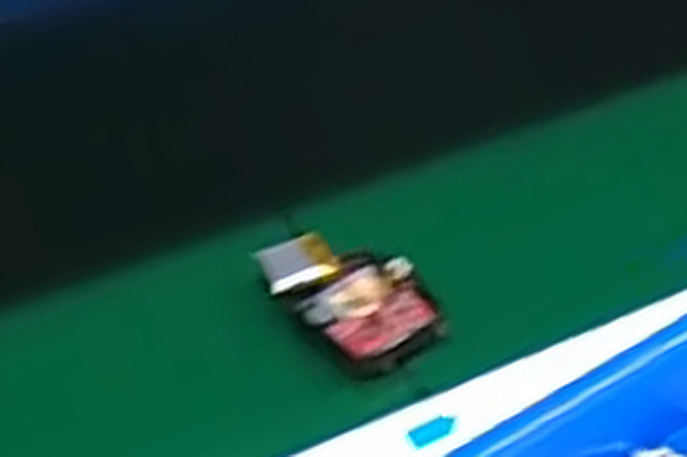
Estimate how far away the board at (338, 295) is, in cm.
45.9
